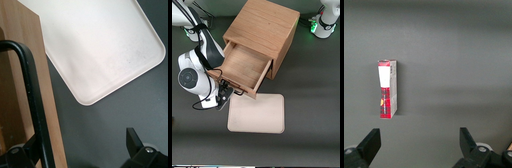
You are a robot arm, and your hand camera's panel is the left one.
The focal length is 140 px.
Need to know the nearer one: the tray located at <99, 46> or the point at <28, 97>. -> point at <28, 97>
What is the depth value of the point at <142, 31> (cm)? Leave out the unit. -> 33.2
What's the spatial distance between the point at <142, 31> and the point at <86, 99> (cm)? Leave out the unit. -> 23.6
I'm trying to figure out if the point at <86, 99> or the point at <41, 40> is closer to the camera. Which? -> point at <41, 40>
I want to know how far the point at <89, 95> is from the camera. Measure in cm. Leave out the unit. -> 38.6
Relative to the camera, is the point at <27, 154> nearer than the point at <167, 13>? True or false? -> true
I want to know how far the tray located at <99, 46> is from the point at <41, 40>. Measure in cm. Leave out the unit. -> 17.7
